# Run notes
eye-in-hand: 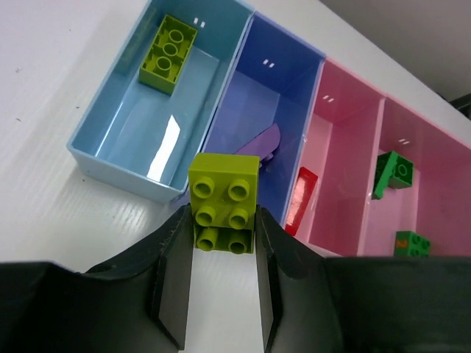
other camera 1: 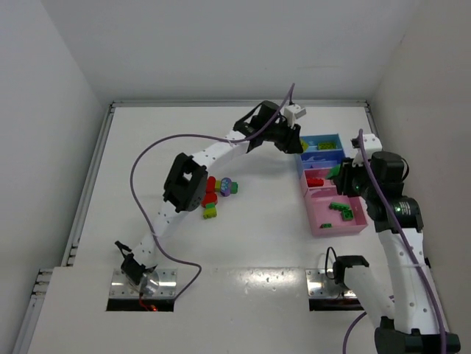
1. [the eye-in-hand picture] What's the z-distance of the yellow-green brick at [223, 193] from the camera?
5.2 in
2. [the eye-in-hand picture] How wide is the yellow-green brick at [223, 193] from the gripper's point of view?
1.2 in
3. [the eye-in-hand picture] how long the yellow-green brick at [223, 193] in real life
1.9 in
